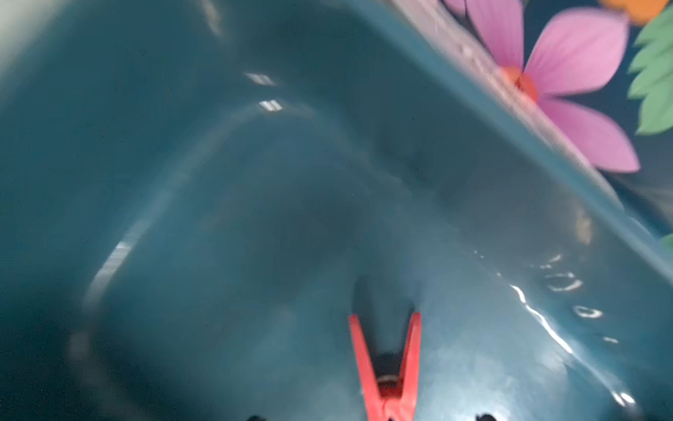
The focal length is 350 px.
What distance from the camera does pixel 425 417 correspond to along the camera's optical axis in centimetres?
13.3

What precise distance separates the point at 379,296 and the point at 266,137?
78mm

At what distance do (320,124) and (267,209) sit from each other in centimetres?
3.9

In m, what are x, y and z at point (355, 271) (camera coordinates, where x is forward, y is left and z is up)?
(0.143, -0.009, -0.024)

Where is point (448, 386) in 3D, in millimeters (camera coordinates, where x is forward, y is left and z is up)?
(134, -46, -67)

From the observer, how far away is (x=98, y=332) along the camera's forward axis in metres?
0.147

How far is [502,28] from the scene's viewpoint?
0.151 metres

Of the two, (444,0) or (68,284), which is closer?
(68,284)

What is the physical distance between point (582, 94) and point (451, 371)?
0.396 ft

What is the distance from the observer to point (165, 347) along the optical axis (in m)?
0.146

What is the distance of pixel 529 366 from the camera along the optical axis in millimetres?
132

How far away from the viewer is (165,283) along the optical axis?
5.91 inches

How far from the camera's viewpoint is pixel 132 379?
0.144 meters

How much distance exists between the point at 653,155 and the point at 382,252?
4.59 inches

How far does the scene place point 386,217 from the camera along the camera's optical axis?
0.146 m
